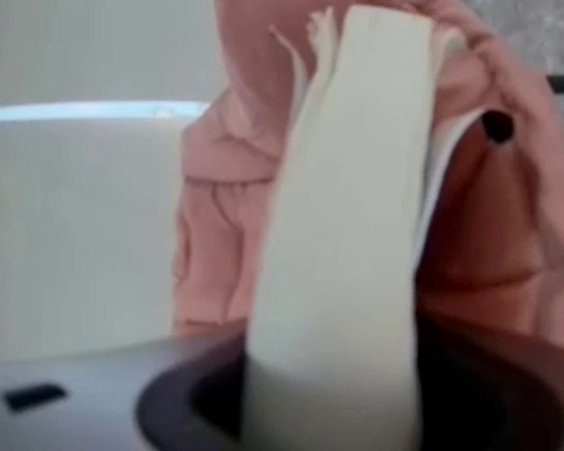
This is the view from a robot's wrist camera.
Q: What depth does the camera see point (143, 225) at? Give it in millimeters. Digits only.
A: 1021
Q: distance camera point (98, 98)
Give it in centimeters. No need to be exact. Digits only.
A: 91
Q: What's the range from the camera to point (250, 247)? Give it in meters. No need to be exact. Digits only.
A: 0.64
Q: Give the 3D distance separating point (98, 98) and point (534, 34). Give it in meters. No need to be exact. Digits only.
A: 1.34
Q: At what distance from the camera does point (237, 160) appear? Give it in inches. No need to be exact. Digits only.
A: 23
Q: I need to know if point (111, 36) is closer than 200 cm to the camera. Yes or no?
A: Yes.
